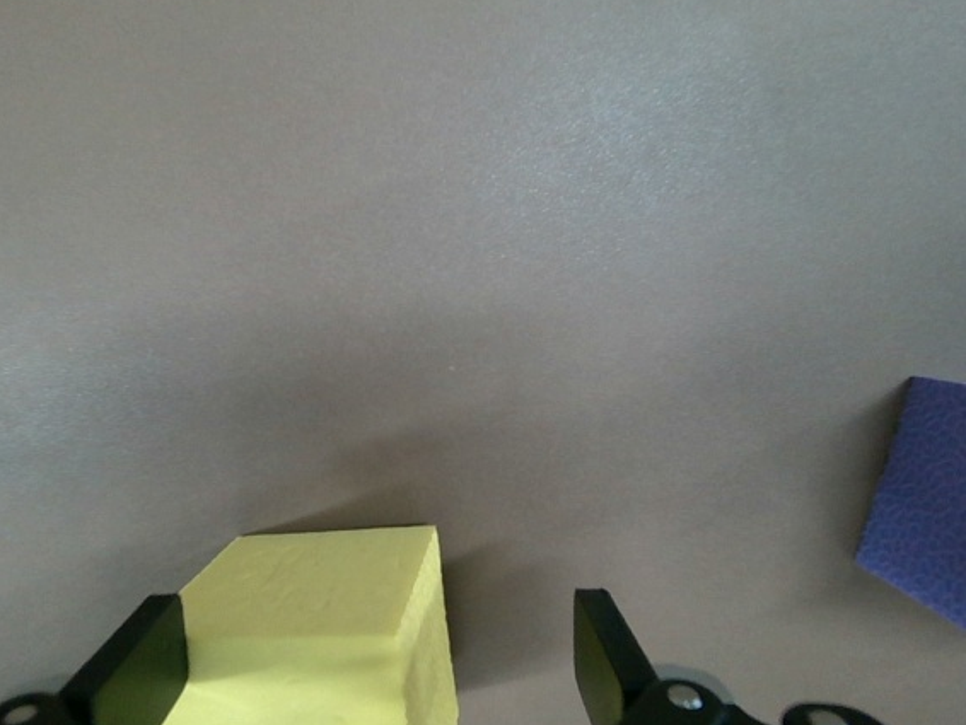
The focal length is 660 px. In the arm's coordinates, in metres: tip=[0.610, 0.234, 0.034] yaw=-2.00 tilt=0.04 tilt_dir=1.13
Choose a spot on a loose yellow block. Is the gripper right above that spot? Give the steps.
Loose yellow block: pixel (316, 650)
Spot straight below the gripper: (380, 602)
Offset right in the image ≈ -0.011 m
Offset up in the image ≈ 0.002 m
Image right, in the arm's axes = (cos(yaw), sin(yaw)) = (cos(-2.00), sin(-2.00)) = (-0.416, -0.909)
Image up, in the arm's axes = (-sin(yaw), cos(yaw)) = (0.909, -0.416)
Move = offset right × image right + offset up × image up = -0.011 × (-0.416, -0.909) + 0.002 × (0.909, -0.416) = (0.006, 0.009) m
New position = tip + move = (0.610, 0.234) + (0.006, 0.009) = (0.616, 0.243) m
Length of the move = √(0.006² + 0.009²) = 0.011 m
Lined up (within 0.02 m)? 0.011 < 0.02, so yes
